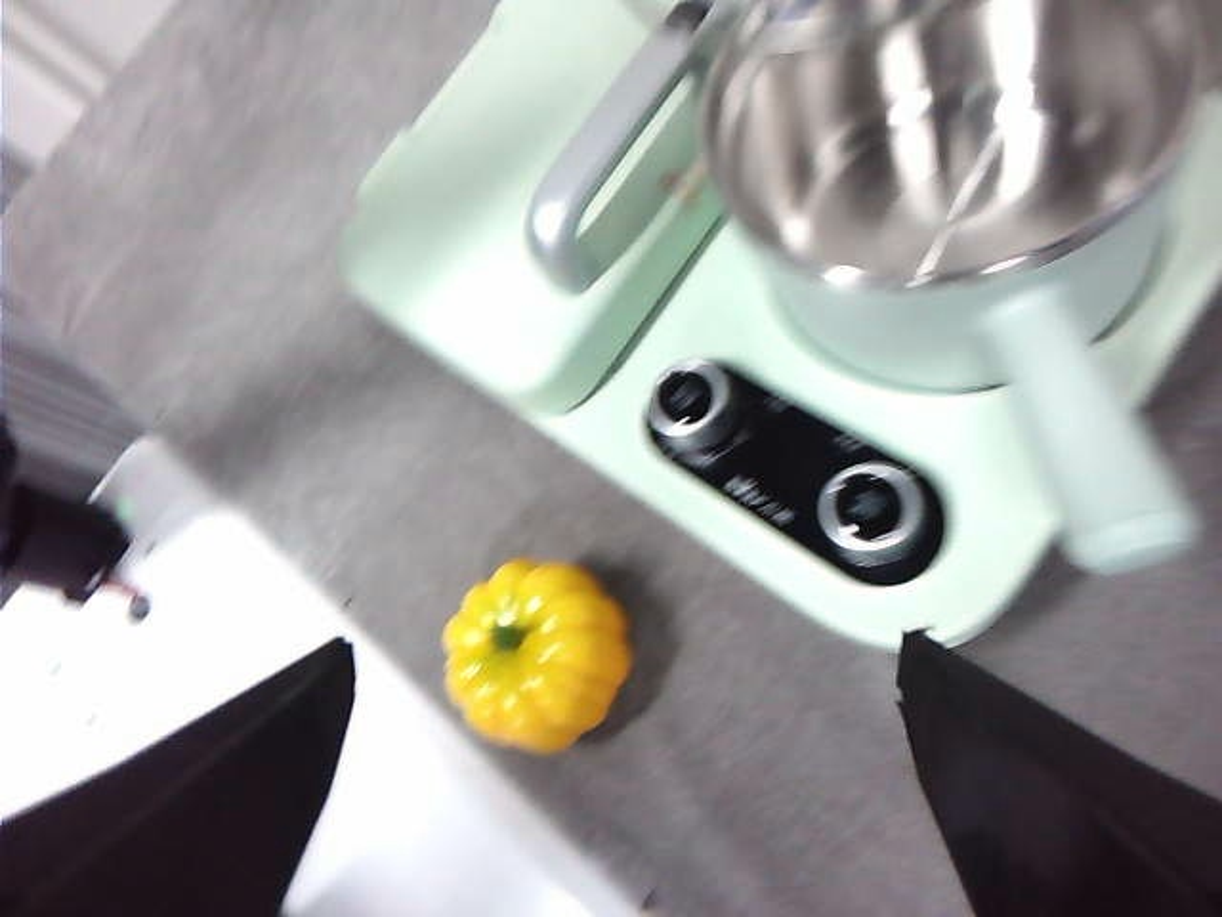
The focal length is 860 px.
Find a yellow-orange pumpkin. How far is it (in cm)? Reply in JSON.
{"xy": [537, 652], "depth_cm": 35.7}
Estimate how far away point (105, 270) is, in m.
0.655
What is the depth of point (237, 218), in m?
0.616
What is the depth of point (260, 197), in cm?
61.5
